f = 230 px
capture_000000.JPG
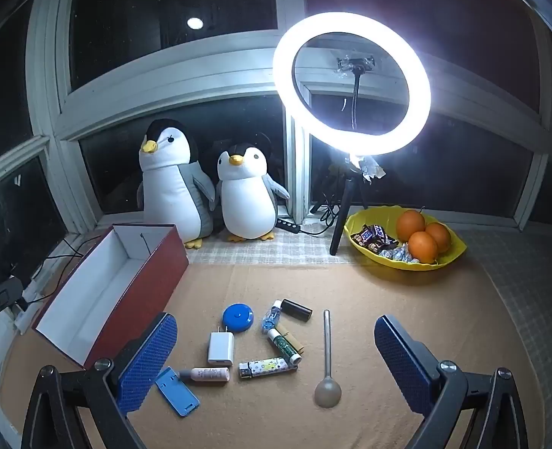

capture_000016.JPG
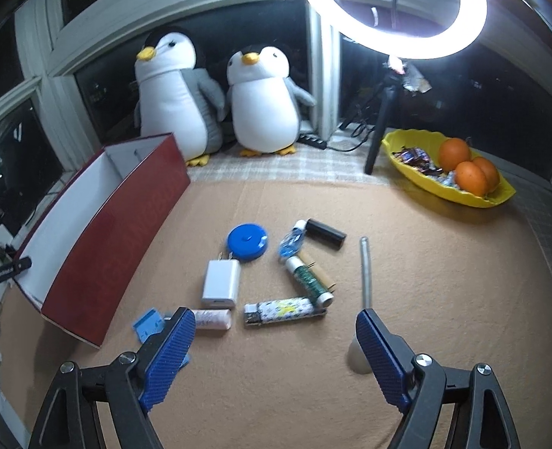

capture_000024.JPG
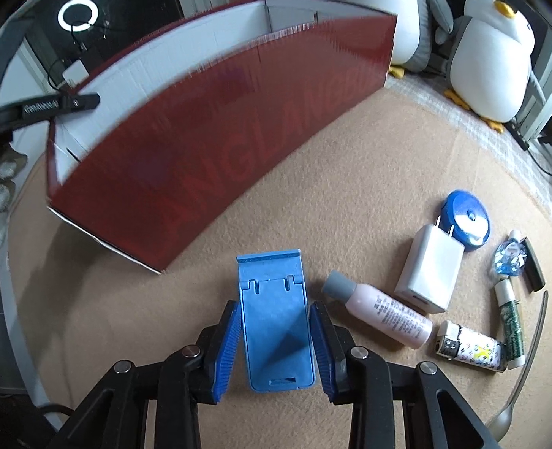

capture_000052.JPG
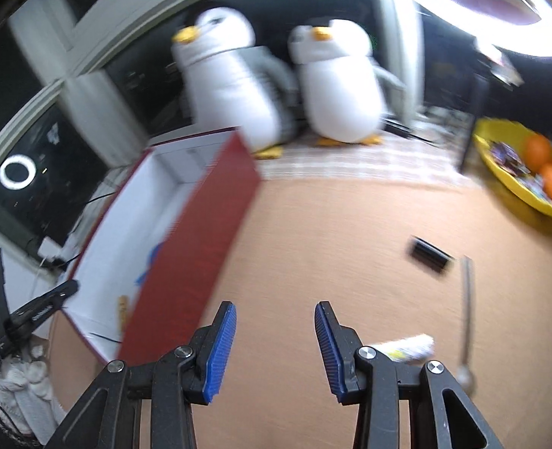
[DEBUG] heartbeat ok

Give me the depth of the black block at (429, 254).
about 0.208 m

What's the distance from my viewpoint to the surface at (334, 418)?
about 0.154 m

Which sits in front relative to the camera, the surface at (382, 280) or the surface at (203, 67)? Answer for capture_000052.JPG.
the surface at (382, 280)

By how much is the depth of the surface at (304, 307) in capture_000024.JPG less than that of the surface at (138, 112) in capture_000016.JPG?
0.300 m

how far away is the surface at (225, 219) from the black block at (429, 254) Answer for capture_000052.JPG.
about 0.237 m

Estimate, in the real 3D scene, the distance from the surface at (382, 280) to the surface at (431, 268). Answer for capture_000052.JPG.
about 0.060 m

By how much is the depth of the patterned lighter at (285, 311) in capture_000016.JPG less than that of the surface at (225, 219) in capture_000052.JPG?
0.060 m

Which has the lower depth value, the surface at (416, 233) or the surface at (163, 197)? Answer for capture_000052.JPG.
the surface at (416, 233)

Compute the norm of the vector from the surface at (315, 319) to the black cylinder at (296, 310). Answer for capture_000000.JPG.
about 0.036 m

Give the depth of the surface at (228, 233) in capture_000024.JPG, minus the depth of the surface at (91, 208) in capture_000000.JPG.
-0.458 m

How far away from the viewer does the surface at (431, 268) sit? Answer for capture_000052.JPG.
about 0.209 m

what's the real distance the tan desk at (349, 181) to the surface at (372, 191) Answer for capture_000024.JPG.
about 0.019 m

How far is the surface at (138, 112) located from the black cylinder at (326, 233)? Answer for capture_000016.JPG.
about 0.470 m

